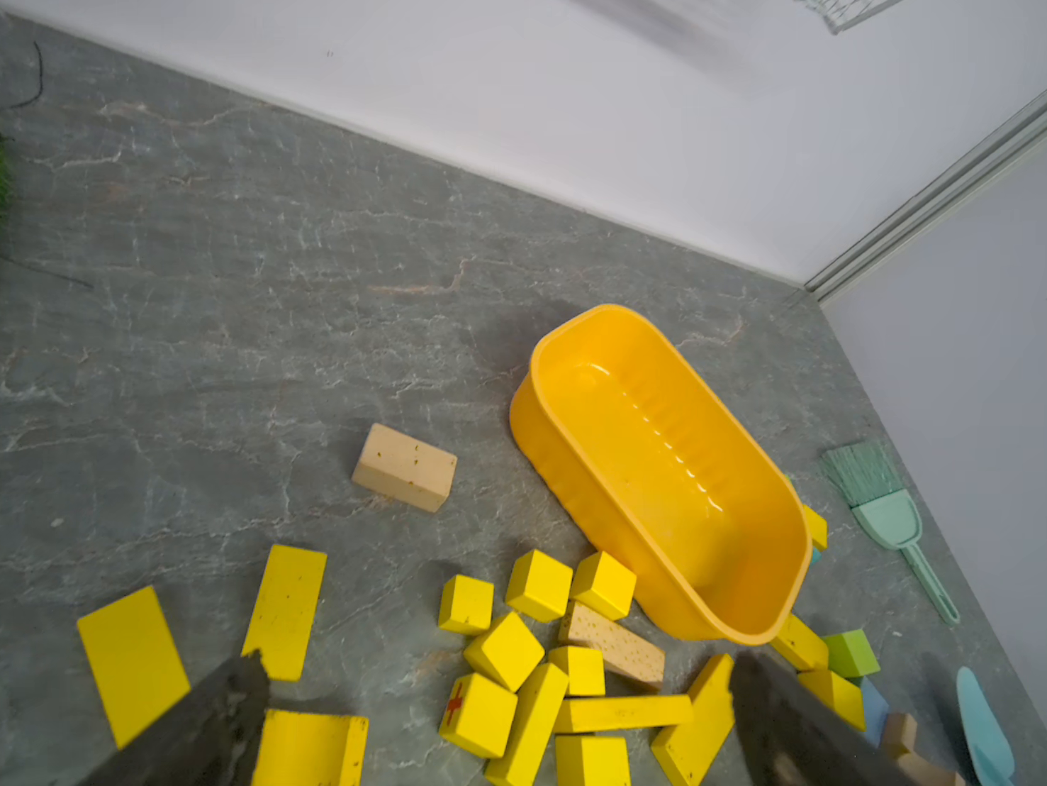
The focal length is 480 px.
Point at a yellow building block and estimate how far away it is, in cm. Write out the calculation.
Position in the image: (291, 581)
Opposite edges: (255, 606), (313, 619)
Span in pixels = sqrt((313 - 255)^2 + (619 - 606)^2) = 59 px
Real span: about 3.0 cm
Depth = focal length * real span / span in pixels = 480 * 3.0 / 59 = 24.4 cm
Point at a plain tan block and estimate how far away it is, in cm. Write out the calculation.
Position in the image: (405, 468)
Opposite edges: (362, 452), (451, 486)
Span in pixels = sqrt((451 - 362)^2 + (486 - 452)^2) = 95 px
Real span: about 6.0 cm
Depth = focal length * real span / span in pixels = 480 * 6.0 / 95 = 30.3 cm
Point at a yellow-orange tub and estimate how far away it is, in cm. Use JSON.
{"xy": [665, 480], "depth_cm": 42.4}
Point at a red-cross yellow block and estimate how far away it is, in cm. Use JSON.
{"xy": [480, 708], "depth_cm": 25.4}
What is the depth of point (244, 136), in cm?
42.0
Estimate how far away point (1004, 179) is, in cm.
61.3
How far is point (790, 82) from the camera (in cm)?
53.0
